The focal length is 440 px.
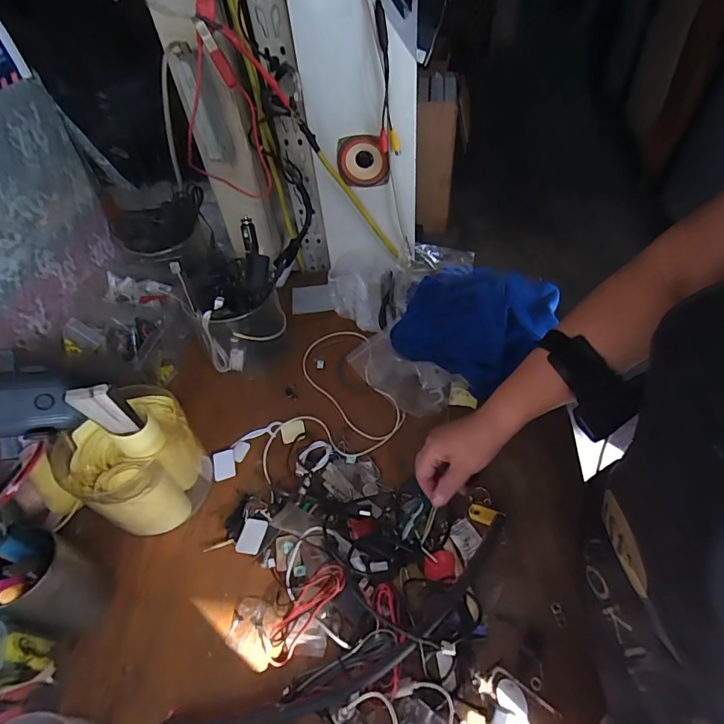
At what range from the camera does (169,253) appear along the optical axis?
664 millimetres

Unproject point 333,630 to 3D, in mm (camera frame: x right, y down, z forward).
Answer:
(-27, 260, 433)

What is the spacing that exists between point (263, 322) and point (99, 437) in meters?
0.262

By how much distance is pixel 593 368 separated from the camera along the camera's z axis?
0.382m

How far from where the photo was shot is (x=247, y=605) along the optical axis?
0.458m

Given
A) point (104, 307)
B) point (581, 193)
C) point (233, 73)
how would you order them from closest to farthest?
point (233, 73) → point (104, 307) → point (581, 193)

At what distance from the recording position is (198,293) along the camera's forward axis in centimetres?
59.8

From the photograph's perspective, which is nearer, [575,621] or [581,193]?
[575,621]

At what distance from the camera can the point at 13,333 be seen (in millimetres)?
560

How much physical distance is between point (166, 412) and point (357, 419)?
0.232m

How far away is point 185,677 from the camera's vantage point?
42.2 cm

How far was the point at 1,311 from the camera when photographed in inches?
21.42

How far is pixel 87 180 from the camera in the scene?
0.665m

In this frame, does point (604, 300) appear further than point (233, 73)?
No

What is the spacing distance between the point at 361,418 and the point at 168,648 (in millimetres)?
315

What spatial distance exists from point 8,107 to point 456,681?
2.644ft

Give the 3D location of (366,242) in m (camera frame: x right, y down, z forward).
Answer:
(0.008, -0.194, 0.703)

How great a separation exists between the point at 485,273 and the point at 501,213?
137.8cm

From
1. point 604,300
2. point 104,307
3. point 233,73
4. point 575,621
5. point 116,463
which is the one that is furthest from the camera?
point 104,307

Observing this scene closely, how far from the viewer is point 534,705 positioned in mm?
384

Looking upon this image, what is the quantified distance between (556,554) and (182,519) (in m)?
0.420

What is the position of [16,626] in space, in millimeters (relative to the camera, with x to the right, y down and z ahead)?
(-306, 234, 404)

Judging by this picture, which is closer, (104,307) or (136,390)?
(136,390)
